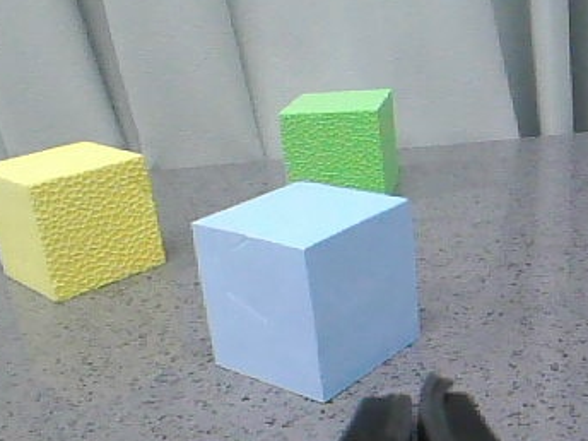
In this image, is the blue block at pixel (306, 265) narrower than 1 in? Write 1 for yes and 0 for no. 0
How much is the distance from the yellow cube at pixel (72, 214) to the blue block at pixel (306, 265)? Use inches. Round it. About 7 in.
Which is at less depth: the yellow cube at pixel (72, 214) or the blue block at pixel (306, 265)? That's the blue block.
